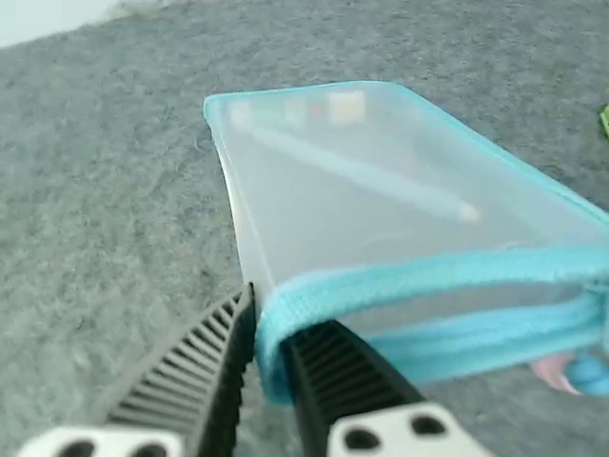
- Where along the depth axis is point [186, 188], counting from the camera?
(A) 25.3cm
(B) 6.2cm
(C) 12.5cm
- A
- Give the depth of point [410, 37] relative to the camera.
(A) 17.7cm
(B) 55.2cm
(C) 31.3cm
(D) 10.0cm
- C
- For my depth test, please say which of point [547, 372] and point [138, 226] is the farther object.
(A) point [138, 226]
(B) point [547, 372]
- A
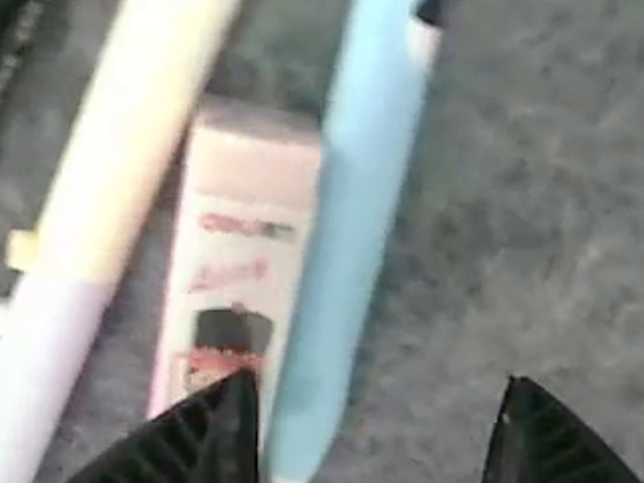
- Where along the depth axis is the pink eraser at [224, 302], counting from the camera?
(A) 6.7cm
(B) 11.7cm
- B
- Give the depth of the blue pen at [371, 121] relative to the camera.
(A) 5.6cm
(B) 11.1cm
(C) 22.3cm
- B
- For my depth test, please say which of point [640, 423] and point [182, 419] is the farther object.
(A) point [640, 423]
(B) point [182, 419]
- A
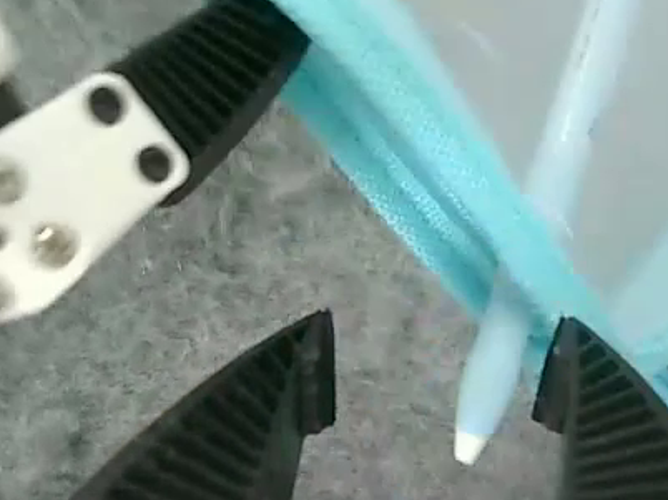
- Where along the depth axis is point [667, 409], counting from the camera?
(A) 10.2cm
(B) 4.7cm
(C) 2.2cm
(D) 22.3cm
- A
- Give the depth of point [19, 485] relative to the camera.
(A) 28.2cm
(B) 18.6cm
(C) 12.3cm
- A
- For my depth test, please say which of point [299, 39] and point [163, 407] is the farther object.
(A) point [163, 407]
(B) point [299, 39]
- A
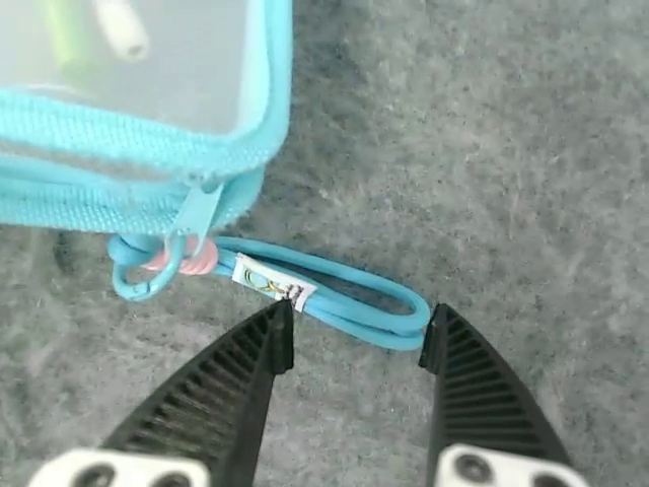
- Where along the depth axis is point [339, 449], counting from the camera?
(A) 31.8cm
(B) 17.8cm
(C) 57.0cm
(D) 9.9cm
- B
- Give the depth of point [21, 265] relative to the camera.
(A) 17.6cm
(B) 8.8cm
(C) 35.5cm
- A
